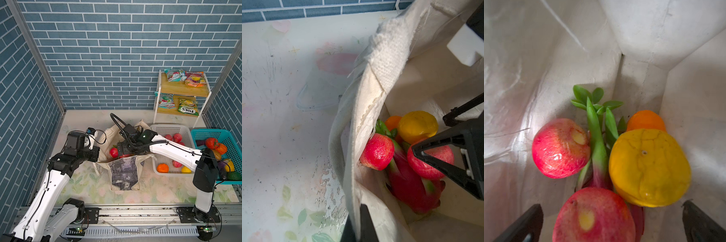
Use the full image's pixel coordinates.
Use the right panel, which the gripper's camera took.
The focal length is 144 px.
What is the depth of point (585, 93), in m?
0.17
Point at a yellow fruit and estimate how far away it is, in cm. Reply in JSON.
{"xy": [648, 167], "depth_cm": 9.3}
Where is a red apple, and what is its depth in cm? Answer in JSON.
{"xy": [593, 220], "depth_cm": 9.7}
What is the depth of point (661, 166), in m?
0.09
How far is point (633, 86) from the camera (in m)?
0.22
